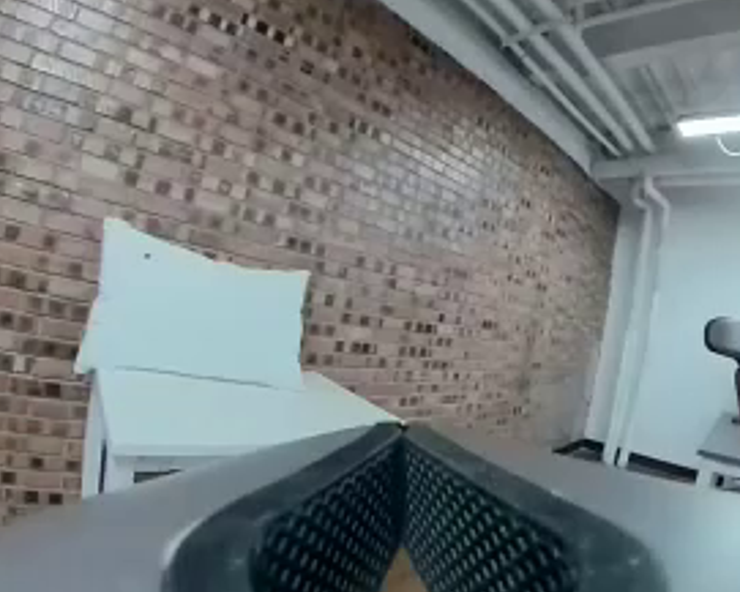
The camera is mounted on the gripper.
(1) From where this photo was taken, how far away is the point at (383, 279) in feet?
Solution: 5.9
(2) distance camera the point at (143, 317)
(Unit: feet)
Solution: 3.5
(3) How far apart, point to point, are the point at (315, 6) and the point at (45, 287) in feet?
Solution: 4.5
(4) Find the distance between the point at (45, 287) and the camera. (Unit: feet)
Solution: 3.4
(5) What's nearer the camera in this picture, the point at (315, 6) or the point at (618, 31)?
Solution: point at (315, 6)
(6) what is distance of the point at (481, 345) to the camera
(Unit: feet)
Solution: 7.6
